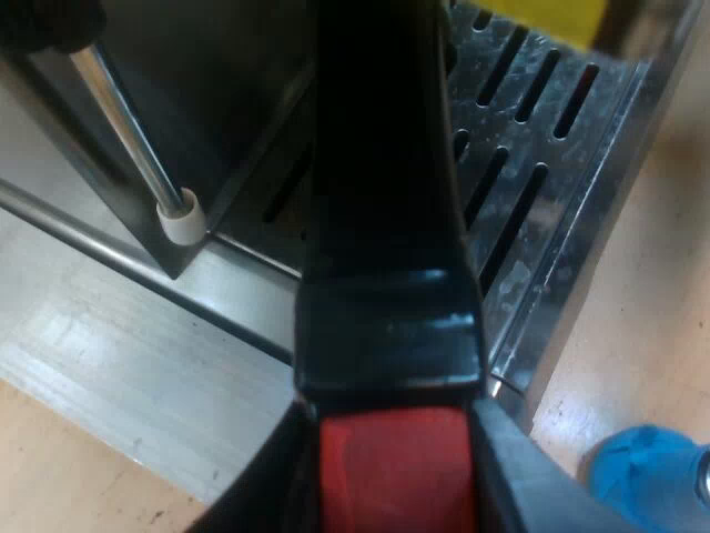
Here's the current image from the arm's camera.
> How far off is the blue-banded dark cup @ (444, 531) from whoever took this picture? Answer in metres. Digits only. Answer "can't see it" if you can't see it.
can't see it
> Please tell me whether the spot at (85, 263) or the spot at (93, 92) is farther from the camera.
spot at (85, 263)
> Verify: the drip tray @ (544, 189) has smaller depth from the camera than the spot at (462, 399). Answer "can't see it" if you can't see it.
no
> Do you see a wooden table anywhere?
yes
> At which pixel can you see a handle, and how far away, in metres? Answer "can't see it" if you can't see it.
(383, 200), 0.101 metres
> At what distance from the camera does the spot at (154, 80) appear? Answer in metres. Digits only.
0.182
